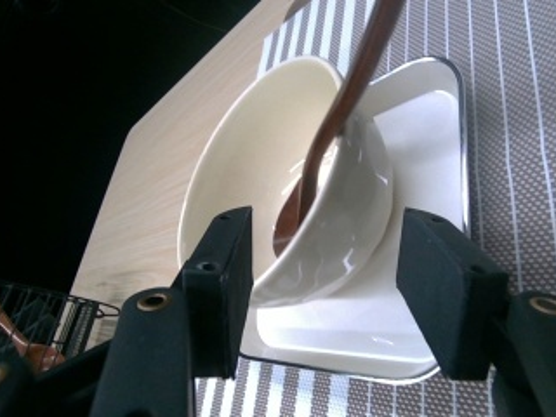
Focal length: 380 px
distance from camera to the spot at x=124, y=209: 60.5 cm
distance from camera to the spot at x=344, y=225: 14.0 cm
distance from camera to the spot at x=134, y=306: 6.8 cm
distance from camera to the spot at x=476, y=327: 7.1 cm
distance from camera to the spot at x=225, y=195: 22.8 cm
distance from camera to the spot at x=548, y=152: 14.0 cm
